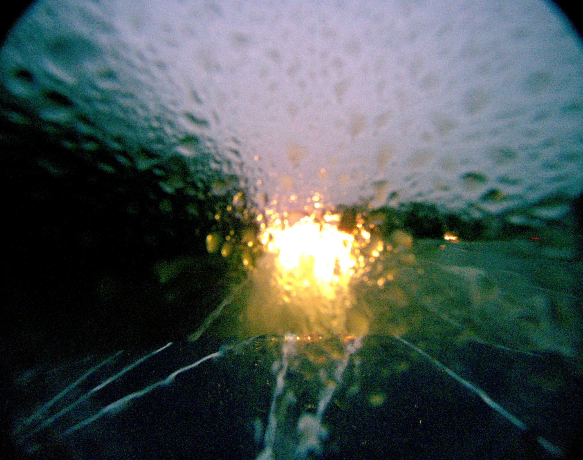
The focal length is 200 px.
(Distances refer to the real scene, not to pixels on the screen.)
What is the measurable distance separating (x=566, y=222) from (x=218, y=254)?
66.8m

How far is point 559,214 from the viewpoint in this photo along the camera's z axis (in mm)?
43506

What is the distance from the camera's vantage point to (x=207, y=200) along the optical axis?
1745cm

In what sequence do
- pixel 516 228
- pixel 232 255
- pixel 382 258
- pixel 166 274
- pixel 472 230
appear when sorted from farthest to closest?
pixel 516 228 > pixel 472 230 > pixel 232 255 > pixel 382 258 > pixel 166 274

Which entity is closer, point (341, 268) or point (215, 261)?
point (341, 268)

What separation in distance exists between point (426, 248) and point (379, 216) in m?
48.6

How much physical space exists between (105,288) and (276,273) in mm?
5694

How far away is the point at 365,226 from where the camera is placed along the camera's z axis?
1845 inches

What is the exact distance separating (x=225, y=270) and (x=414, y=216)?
42.5 meters

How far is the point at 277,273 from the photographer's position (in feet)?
25.0

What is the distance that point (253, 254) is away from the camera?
14.5 m

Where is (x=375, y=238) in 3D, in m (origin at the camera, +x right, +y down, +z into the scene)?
(12.66, 0.94, 31.44)

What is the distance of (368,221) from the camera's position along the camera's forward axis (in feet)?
164

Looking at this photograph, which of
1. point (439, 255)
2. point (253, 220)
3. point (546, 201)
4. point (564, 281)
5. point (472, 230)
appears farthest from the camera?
point (546, 201)

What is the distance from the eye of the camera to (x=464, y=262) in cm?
1684

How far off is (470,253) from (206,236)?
68.3 feet

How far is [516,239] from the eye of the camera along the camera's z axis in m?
53.8

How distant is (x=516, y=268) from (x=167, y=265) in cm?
1536

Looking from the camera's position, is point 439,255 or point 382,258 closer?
point 439,255

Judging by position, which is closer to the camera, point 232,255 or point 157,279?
point 157,279

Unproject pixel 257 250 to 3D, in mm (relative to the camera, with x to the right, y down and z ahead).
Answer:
(-2839, 1509, 16670)

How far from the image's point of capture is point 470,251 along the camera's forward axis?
16547 mm

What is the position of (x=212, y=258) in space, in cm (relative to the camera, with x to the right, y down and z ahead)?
(-553, 182, 1414)
